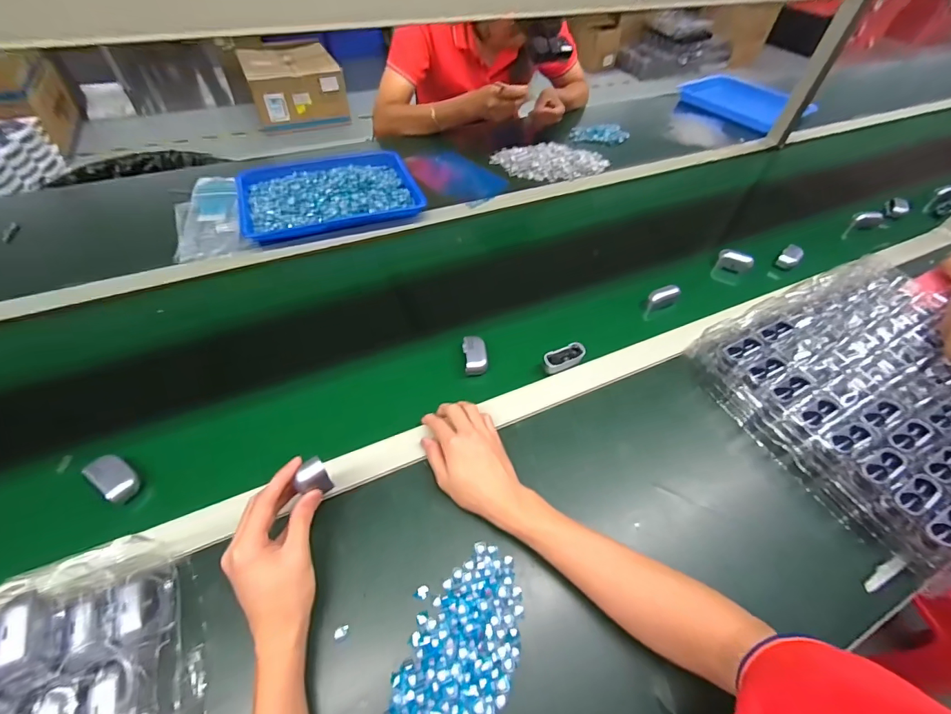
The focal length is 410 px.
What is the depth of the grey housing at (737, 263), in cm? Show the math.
Edge pixels: (717, 257), (752, 267)
Actual span ≈ 6.6 cm
Span in the image = √((752 − 717)² + (267 − 257)²) = 36 px
Distance from the camera = focal length × actual span / span in the image = 410 × 6.6 / 36 = 75.2 cm
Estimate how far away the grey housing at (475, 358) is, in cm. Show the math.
Edge pixels: (472, 335), (477, 376)
Actual span ≈ 5.7 cm
Span in the image = √((477 − 472)² + (376 − 335)²) = 41 px
Distance from the camera = focal length × actual span / span in the image = 410 × 5.7 / 41 = 57.0 cm
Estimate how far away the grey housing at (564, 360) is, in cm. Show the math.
Edge pixels: (544, 366), (585, 349)
Actual span ≈ 6.3 cm
Span in the image = √((585 − 544)² + (366 − 349)²) = 44 px
Distance from the camera = focal length × actual span / span in the image = 410 × 6.3 / 44 = 58.7 cm
